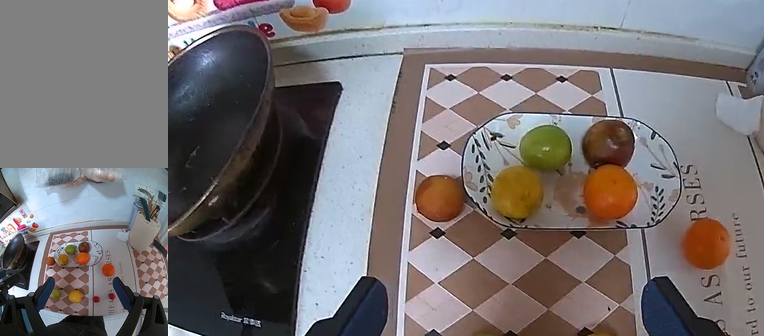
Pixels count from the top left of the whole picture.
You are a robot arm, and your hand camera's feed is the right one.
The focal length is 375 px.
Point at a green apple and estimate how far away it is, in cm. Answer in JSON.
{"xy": [544, 146], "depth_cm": 42.8}
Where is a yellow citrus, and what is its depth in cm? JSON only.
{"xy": [516, 191], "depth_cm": 39.9}
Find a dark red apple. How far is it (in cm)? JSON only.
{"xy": [609, 141], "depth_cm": 42.9}
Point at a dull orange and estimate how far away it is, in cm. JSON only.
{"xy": [438, 197], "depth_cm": 40.1}
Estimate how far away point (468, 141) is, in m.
0.458
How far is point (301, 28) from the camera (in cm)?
50.6
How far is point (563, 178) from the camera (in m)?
0.464
